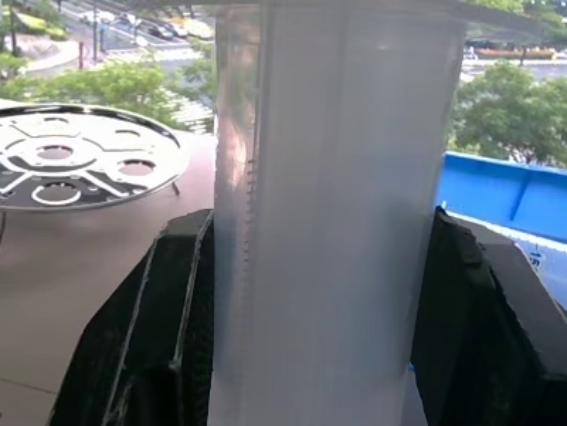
(1) In terms of depth, which comes first from the camera: the round metal rack at (43, 156) or the point at (238, 303)?
Solution: point at (238, 303)
(2) How much distance lies between the syringe barrel at (322, 220) and the round metal rack at (43, 156), point to point? In inches, please. Digits only.
Solution: 15.0
(3) Tell me how far into the scene the syringe barrel at (322, 220) sits, measured from the camera. In inches, please. Digits only.
Solution: 3.1
(4) Relative to the camera, is the point at (122, 161) farther off than the point at (291, 151)? Write 1 for yes and 0 for no.
Solution: 1
(5) What's the distance to the point at (408, 264) from the camera position? In inches, please. Digits only.
Solution: 3.3
(6) Tell me the distance from the camera to the point at (227, 14). In inches, please. Digits only.
Solution: 3.1
(7) Which is nearer to the camera, would you say: the point at (461, 37) or the point at (138, 146)?
Solution: point at (461, 37)
